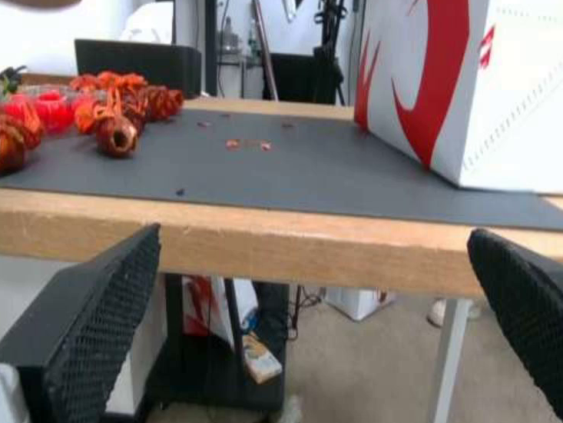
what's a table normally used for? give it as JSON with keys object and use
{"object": "table", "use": "holding things up at a convenient height for working or eating"}

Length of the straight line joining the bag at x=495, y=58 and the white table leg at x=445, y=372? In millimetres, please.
756 mm

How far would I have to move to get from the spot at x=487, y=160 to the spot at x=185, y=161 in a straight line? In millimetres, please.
238 mm

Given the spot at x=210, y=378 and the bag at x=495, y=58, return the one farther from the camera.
The spot at x=210, y=378

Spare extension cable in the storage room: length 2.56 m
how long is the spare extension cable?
The spare extension cable is 2.56 m long.

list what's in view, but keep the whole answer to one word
Assortment

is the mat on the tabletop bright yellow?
No, the mat on the tabletop is dark grey.

